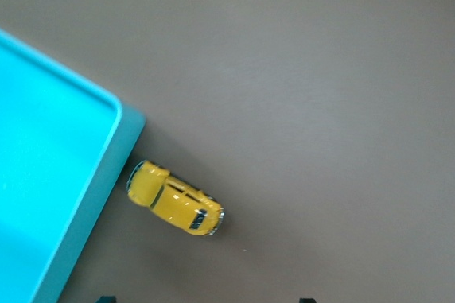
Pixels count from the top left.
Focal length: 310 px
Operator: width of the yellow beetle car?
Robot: Just about 1.8 inches.
